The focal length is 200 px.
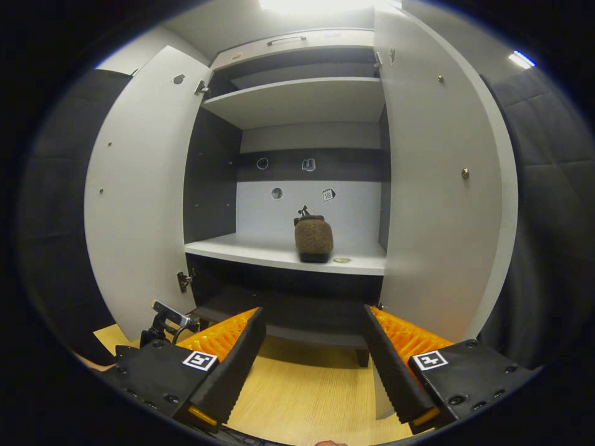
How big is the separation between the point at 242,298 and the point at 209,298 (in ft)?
0.328

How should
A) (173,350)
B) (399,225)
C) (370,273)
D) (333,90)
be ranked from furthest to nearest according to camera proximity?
(333,90)
(370,273)
(399,225)
(173,350)

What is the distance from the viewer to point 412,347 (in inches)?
2.80

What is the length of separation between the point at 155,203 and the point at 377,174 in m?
0.613

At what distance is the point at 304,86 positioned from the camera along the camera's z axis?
0.375 m

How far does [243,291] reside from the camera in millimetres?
568

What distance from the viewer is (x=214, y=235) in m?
0.577

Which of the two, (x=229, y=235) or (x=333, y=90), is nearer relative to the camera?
(x=333, y=90)

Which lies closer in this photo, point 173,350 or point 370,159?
point 173,350

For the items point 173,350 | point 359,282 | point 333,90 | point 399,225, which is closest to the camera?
point 173,350

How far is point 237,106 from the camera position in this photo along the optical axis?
46.9 cm

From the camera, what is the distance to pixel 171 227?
396 millimetres

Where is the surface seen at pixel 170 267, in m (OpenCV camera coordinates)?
(-0.298, 0.112, 0.381)

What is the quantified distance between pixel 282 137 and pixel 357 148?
26.6 centimetres

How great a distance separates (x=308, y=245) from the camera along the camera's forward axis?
373mm

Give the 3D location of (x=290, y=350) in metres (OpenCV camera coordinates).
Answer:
(-0.026, 0.380, 0.421)

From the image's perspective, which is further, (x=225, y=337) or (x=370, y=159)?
(x=370, y=159)

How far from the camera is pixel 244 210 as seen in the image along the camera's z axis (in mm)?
702

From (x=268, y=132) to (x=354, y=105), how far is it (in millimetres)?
335

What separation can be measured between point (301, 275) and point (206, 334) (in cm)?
53.7

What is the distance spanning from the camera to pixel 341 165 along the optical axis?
0.600m

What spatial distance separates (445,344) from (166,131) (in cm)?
56.9

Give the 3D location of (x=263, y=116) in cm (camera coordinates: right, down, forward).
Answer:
(-12.2, -39.7, 56.3)
